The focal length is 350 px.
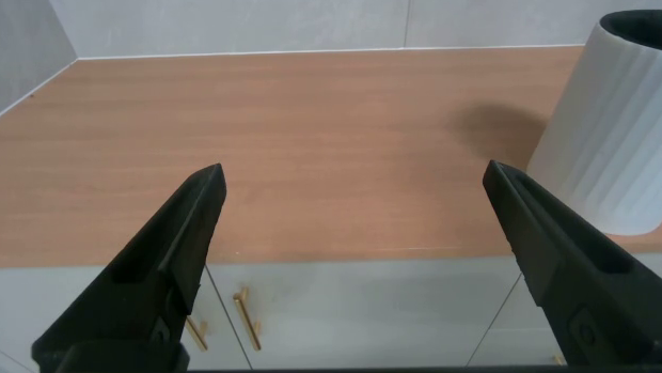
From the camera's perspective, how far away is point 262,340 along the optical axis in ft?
1.765

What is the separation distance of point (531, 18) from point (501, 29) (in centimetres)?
6.7

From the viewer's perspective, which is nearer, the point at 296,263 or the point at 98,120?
the point at 296,263

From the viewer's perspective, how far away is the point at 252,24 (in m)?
0.766

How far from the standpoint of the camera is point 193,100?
25.23 inches

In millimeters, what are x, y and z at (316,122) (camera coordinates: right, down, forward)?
(-24, -106, 576)

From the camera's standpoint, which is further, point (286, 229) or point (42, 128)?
point (42, 128)

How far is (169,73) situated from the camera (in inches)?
29.06

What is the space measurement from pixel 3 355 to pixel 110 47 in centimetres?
64.0

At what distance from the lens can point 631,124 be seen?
0.313 metres

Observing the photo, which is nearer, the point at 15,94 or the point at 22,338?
the point at 22,338

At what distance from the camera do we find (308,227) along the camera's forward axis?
1.323ft

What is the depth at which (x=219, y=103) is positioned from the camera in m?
0.632

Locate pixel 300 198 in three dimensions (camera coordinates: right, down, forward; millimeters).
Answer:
(-39, 14, 439)

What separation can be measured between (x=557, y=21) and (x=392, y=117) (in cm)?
53.1

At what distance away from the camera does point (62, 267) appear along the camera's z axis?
1.211ft

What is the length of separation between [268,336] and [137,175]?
30.3cm

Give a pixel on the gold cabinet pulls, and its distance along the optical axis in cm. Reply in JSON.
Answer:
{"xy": [247, 320], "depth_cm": 46.0}
